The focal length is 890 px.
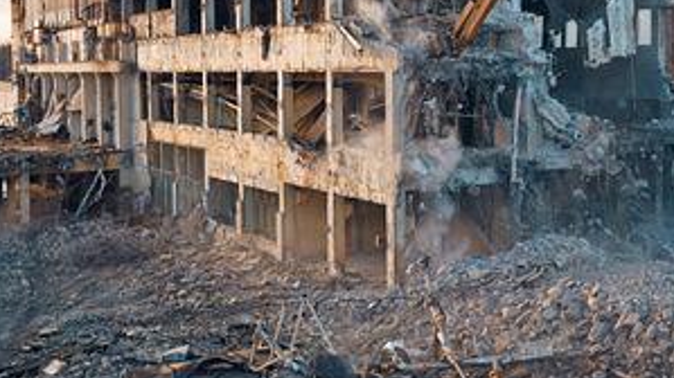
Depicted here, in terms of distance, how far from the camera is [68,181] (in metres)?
27.2

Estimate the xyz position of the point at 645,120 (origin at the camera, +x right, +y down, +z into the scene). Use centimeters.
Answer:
(721, -161, 2054)

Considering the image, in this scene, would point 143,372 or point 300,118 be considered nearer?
point 143,372

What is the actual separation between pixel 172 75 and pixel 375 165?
10884mm

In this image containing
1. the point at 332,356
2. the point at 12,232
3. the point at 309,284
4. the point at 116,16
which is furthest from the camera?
the point at 116,16

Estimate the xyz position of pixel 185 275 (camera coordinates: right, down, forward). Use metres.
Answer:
(-3.14, 1.78, 18.79)

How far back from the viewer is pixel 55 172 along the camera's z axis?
25.7 m

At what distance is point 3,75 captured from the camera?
258 feet

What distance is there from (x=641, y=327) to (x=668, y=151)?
29.2 feet

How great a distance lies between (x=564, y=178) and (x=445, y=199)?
2750mm

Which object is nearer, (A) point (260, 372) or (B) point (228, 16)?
(A) point (260, 372)

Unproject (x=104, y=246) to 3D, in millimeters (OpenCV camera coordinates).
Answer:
(-5529, 1341, 21473)

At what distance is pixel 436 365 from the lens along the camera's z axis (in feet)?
35.7

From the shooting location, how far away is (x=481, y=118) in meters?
16.3

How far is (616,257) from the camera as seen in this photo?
16484 mm

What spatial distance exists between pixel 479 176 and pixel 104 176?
14864 mm

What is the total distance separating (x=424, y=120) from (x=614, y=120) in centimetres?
646

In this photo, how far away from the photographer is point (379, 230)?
19.0m

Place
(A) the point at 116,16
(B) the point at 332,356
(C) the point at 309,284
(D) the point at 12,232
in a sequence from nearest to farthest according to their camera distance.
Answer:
(B) the point at 332,356 < (C) the point at 309,284 < (D) the point at 12,232 < (A) the point at 116,16

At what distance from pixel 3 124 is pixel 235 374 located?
32.2 m

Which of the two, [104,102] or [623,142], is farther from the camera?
[104,102]

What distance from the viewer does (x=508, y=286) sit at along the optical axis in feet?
46.5

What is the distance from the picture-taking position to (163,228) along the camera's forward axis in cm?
2454
